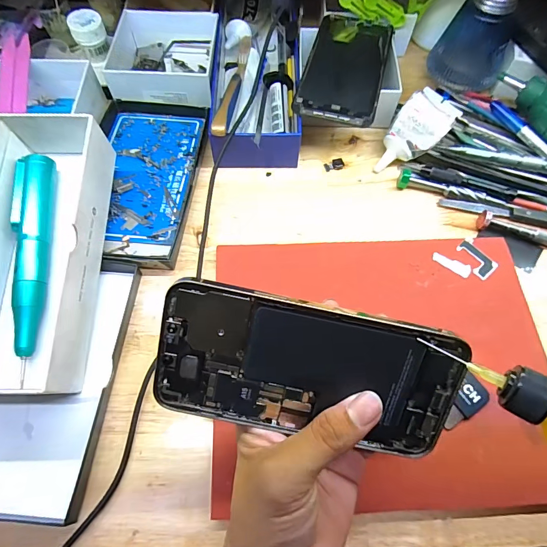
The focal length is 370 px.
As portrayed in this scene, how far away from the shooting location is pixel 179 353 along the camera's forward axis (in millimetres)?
196

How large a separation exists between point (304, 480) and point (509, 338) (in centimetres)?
20.0

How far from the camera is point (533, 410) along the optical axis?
156 millimetres

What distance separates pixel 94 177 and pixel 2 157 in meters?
0.07

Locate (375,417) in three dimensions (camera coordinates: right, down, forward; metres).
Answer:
(0.052, 0.074, 0.188)

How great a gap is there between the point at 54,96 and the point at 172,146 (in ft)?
0.47

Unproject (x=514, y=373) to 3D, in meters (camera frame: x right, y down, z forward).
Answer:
(0.108, 0.045, 0.164)

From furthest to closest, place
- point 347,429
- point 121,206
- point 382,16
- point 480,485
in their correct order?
1. point 382,16
2. point 121,206
3. point 480,485
4. point 347,429

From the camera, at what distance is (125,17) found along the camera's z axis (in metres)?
0.39

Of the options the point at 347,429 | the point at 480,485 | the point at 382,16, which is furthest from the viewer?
the point at 382,16

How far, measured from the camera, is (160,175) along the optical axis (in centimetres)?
33.8

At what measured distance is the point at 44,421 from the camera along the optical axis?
251 mm

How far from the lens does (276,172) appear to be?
351 millimetres

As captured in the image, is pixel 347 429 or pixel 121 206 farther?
pixel 121 206

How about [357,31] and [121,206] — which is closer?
[121,206]

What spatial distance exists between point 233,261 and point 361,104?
7.10 inches

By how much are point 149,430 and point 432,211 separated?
296 mm

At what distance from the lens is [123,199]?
0.33 metres

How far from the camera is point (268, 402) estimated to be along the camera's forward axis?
0.20m

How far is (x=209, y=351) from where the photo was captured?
0.635 feet

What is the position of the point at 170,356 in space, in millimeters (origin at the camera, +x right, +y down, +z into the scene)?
(-55, 44, 197)

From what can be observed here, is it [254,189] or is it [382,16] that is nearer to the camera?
[254,189]

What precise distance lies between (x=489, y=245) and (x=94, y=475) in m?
0.35
